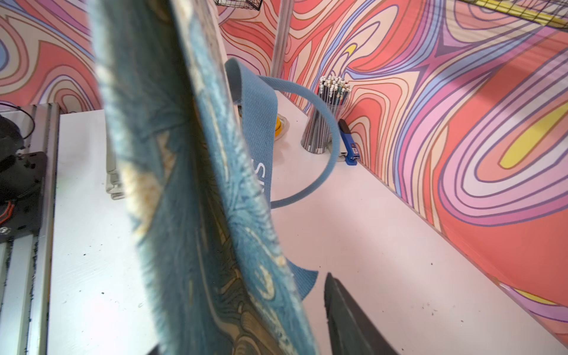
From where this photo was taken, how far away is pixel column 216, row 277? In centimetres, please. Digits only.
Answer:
8.0
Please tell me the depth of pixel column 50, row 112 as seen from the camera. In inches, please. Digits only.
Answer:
20.8
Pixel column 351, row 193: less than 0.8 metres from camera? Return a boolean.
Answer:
True
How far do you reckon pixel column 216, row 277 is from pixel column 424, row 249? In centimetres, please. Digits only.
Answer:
52.6
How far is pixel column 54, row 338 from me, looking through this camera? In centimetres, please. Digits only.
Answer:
25.8
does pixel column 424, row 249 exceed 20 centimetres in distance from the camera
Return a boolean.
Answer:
True
